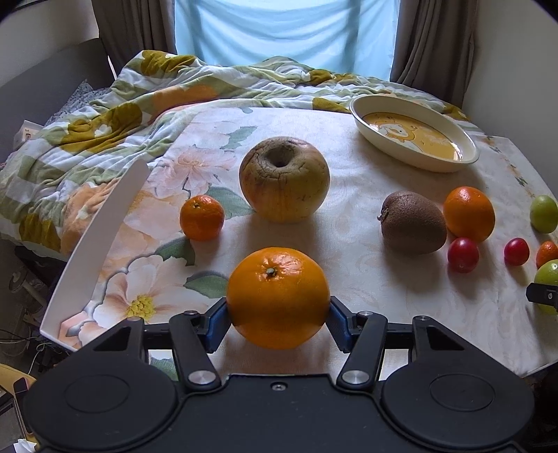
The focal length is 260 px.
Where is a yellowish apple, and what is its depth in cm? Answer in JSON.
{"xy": [283, 175], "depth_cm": 17.5}
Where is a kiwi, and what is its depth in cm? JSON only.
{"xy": [413, 224], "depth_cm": 17.5}
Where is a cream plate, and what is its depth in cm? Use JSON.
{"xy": [363, 106], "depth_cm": 33.6}
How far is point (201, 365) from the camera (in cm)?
6.6
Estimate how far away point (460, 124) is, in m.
0.781
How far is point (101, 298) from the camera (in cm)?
16.7
